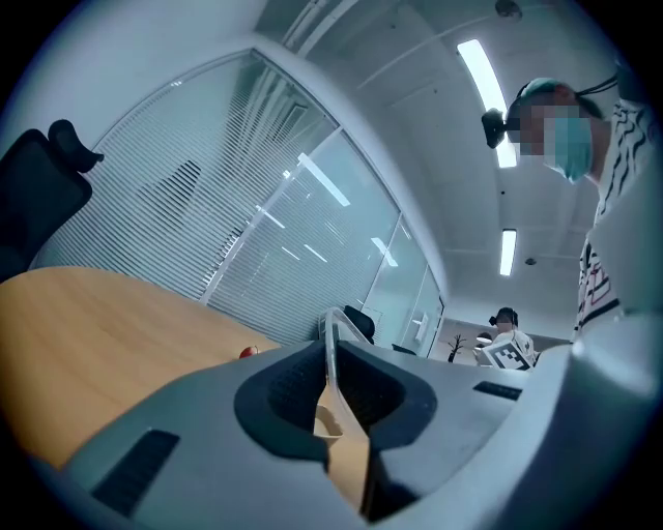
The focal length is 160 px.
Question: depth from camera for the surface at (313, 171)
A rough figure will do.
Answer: 1.0 m.

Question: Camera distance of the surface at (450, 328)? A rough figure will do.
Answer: 3.3 m.

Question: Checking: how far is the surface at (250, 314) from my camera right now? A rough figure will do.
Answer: 0.8 m.

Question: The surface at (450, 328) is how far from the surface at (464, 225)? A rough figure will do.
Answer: 2.6 m.

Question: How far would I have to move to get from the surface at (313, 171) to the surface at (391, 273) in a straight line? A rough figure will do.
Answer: 1.3 m.

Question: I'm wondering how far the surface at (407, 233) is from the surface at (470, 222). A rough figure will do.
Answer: 1.9 m.

